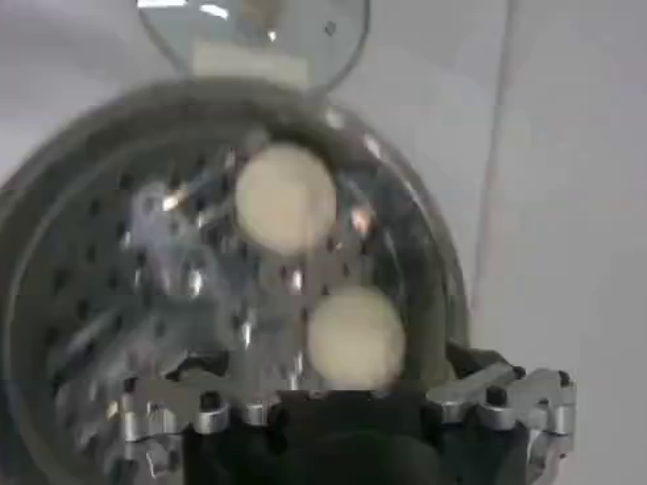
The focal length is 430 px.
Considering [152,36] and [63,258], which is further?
[152,36]

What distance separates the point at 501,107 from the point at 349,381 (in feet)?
1.571

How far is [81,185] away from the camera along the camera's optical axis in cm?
27.8

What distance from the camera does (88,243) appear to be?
0.280m

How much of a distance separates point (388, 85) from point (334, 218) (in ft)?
1.018

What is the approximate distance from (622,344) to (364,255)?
511 mm

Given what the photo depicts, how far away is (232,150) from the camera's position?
32.3 cm

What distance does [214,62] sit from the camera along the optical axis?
0.278m

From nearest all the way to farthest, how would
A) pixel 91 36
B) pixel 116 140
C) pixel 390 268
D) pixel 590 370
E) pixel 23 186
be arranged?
pixel 23 186 → pixel 116 140 → pixel 390 268 → pixel 91 36 → pixel 590 370

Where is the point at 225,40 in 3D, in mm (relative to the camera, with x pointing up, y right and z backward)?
(232, -112, -492)

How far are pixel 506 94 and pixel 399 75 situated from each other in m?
0.166

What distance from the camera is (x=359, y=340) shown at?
0.972 ft

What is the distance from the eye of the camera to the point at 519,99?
603mm

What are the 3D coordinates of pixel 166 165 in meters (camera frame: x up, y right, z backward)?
(0.055, -0.112, -0.304)

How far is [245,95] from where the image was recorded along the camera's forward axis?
0.263 m

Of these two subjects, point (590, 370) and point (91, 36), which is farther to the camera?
point (590, 370)

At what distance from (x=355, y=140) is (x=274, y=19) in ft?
1.027

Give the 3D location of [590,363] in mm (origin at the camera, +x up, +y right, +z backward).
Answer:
(-170, 377, -602)

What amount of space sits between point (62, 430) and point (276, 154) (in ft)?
0.731

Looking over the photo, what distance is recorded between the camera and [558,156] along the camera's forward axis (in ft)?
2.007

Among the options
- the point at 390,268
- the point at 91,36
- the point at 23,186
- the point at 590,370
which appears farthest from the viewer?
the point at 590,370

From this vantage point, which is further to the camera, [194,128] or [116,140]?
[194,128]

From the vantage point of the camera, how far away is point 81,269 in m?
0.277
